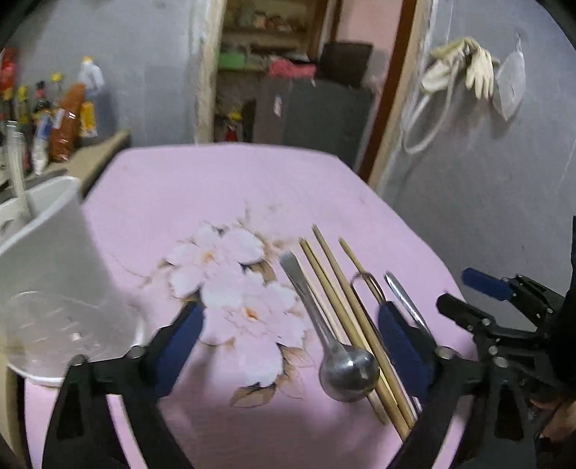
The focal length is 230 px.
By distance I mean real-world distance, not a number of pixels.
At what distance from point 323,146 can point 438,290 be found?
3.521 ft

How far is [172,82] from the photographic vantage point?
0.468m

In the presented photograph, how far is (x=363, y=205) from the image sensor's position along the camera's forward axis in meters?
0.328

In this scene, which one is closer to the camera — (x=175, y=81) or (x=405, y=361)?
(x=405, y=361)

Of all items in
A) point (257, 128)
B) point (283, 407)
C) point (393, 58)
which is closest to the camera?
point (283, 407)

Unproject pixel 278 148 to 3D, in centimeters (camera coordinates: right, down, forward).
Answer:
(-1.9, -17.2, 44.0)

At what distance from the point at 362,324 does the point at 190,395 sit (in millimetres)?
148

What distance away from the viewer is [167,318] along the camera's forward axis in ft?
0.514

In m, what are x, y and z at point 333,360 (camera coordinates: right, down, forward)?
(0.032, 0.088, 0.143)

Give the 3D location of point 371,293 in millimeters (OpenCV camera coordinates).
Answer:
(82, 57, 210)

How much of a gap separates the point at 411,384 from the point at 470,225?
32.61 inches

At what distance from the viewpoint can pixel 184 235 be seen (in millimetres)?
229

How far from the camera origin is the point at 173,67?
1.434ft

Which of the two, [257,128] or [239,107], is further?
[239,107]

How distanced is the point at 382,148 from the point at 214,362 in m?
0.959

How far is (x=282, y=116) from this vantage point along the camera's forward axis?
3.288 feet

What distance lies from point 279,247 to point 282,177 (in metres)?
0.152

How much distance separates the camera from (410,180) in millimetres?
887

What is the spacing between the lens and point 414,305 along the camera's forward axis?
202 millimetres

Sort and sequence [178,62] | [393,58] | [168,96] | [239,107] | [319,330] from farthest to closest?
[239,107] > [393,58] > [168,96] > [178,62] > [319,330]

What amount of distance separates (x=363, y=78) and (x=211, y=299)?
1247 mm

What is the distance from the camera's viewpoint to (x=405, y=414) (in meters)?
0.120

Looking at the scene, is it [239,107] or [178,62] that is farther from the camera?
[239,107]
